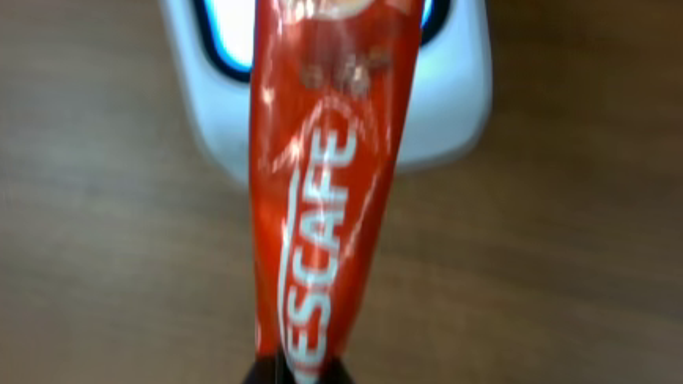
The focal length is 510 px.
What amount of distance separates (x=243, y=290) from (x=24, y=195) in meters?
0.12

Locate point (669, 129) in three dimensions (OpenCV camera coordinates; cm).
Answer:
(13.7, -2.6, 22.4)

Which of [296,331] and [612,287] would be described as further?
[612,287]

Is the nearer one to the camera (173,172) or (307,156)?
(307,156)

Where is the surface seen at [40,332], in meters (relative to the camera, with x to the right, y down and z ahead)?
(-0.146, 0.069, 0.236)

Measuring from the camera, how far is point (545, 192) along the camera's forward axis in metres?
0.23

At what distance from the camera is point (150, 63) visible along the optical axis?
245 mm

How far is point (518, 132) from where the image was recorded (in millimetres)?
229

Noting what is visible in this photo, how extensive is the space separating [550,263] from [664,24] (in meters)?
0.11

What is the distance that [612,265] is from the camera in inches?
8.69

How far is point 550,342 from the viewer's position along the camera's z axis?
21.9 centimetres

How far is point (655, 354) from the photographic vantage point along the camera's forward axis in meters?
0.22

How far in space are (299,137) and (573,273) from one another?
17.9 centimetres

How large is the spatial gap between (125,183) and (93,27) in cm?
8.3

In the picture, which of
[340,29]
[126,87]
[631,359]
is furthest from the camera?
[126,87]

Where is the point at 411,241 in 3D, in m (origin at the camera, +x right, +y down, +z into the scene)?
(0.030, 0.022, 0.227)

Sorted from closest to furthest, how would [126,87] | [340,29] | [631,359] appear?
[340,29] → [631,359] → [126,87]

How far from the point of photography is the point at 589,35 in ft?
0.76

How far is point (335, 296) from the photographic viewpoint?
0.08 metres

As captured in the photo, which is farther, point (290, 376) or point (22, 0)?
point (22, 0)

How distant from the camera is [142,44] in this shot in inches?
9.70

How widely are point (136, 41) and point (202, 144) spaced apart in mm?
64

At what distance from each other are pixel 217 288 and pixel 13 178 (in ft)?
0.40
